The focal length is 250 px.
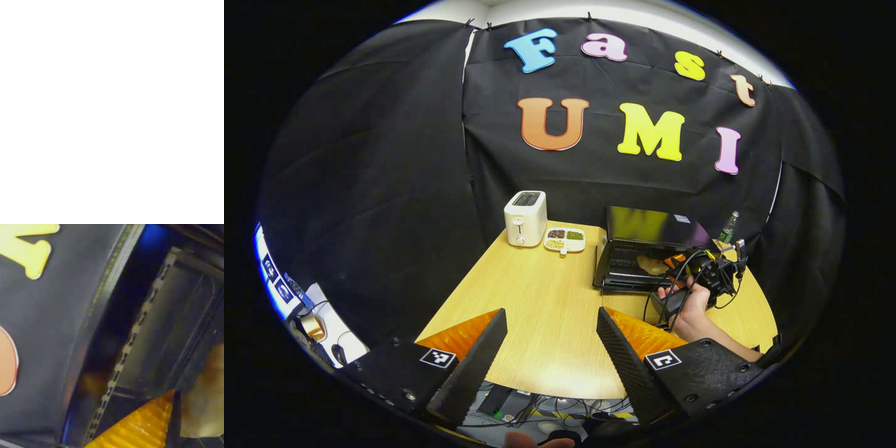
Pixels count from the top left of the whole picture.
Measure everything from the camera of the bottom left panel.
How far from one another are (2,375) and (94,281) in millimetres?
445

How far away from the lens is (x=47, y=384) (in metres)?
0.711

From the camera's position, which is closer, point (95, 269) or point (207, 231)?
point (207, 231)

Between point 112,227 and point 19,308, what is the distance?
377mm

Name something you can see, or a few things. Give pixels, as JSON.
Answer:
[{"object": "wire rack", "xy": [198, 323]}, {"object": "pale food", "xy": [217, 379]}]

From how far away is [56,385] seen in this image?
71.5cm

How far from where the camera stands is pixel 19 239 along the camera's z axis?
2.053 ft

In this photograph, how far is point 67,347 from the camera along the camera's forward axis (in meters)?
0.708

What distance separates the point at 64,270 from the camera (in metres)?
0.651

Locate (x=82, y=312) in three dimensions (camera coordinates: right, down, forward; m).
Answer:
(-0.087, -0.073, 0.691)

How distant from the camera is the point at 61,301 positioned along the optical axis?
0.682 meters

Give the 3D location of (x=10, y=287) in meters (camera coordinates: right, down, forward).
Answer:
(-0.318, -0.144, 0.669)

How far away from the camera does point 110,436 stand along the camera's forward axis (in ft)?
0.319

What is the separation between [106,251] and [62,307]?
0.715ft

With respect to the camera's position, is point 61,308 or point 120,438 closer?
point 120,438

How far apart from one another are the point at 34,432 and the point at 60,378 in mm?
263

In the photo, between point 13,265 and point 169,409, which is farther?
point 13,265

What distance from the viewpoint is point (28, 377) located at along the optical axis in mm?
705
